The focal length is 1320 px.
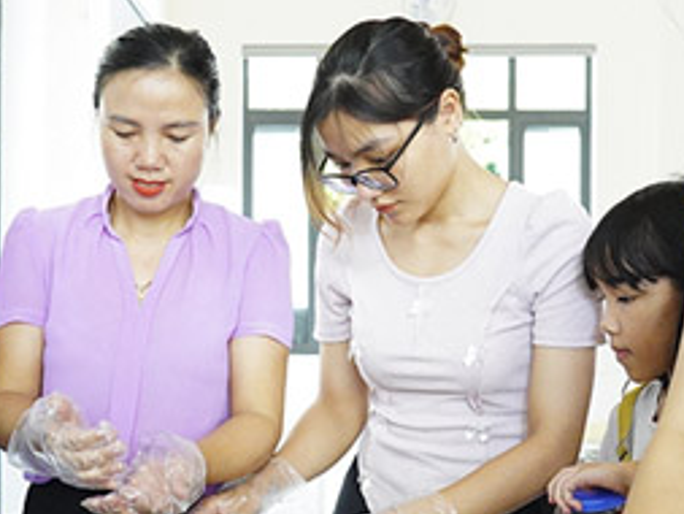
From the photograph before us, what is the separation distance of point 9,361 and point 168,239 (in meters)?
0.31

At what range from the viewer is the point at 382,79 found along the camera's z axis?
1883 millimetres

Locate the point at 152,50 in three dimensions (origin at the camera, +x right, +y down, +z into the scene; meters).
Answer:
(-0.29, -0.31, 2.00)

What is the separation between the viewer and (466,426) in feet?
6.43

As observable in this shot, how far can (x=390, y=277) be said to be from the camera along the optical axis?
2.01 meters

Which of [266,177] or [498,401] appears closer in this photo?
[498,401]

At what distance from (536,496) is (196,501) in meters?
0.50

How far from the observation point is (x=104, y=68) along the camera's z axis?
2043 millimetres

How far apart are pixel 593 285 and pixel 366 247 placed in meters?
0.38

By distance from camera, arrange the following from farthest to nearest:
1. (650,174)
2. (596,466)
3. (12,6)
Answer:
1. (650,174)
2. (12,6)
3. (596,466)

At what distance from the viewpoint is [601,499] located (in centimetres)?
173

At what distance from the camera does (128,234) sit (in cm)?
212

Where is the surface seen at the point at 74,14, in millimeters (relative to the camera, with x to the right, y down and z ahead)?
(-1051, -947, 5214)

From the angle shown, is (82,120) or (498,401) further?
(82,120)

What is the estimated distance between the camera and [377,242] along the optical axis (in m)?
2.07

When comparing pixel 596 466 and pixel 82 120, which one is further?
pixel 82 120

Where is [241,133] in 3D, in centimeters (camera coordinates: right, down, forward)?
(-63, -76, 828)

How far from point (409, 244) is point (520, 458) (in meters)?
0.39

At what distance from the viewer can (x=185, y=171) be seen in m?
2.05

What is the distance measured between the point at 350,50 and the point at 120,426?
2.20ft

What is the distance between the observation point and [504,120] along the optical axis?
827cm

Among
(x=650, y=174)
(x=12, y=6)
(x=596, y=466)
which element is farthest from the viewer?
(x=650, y=174)

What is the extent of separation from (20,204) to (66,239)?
2808mm
